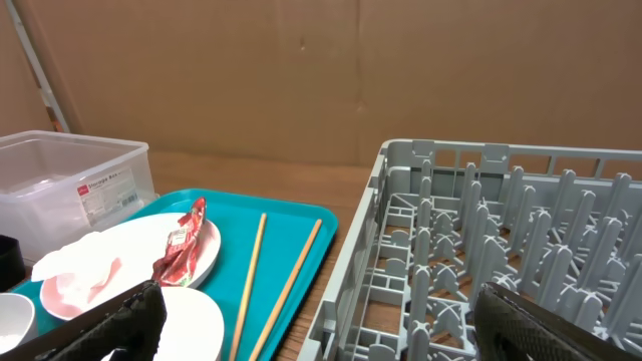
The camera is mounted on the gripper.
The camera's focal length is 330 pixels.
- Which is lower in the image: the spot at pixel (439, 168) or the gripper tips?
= the gripper tips
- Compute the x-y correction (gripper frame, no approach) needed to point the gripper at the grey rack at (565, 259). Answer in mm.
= 201 right, 97 down
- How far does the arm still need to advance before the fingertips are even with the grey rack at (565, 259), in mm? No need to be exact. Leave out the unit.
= 142
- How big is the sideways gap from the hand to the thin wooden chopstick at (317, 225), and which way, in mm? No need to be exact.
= 3 left
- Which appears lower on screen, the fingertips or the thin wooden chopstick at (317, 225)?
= the fingertips
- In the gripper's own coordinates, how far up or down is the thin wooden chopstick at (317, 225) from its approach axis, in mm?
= 169 down
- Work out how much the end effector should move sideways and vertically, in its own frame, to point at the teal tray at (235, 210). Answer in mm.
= 130 left, 180 down
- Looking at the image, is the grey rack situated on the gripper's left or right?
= right
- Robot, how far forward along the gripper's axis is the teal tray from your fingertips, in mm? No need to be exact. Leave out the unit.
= 363
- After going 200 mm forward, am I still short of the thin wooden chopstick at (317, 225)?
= yes
